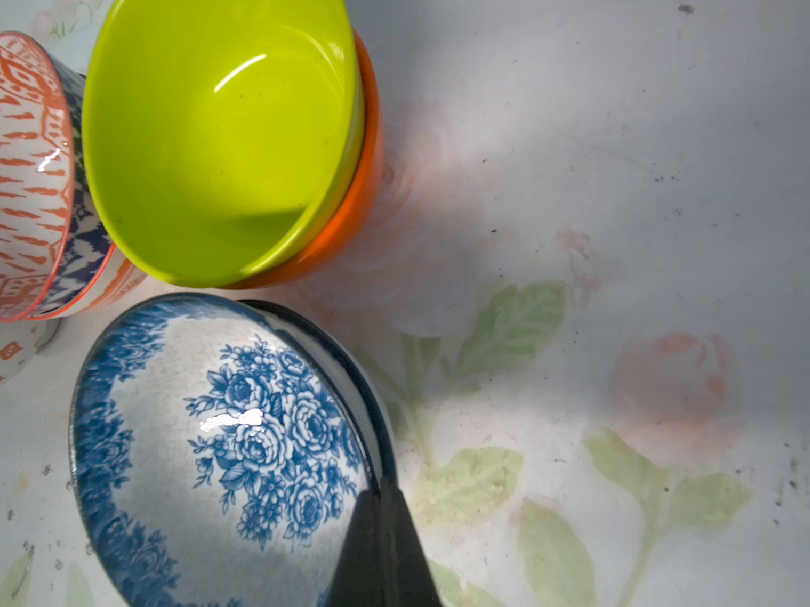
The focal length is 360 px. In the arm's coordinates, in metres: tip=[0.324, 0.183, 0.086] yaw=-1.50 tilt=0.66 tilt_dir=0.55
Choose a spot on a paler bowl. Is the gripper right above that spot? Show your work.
Paler bowl: pixel (5, 355)
Going straight down, the gripper lands at: (428, 434)
Gap right in the picture: about -0.235 m
Gap up in the picture: about 0.032 m
Picture right, in the arm's axes = (cos(yaw), sin(yaw)) = (cos(-1.50), sin(-1.50)) = (0.071, -0.997)
Picture up, in the arm's axes = (-sin(yaw), cos(yaw)) = (0.997, 0.071)
Move = gap right * picture right + gap up * picture up = -0.235 * (0.071, -0.997) + 0.032 * (0.997, 0.071) = (0.015, 0.237) m
New position = tip + move = (0.324, 0.183) + (0.015, 0.237) = (0.339, 0.420) m
Distance to move = sqrt(0.015^2 + 0.237^2) = 0.237 m
Lined up (within 0.02 m)? 0.237 >= 0.02, so no
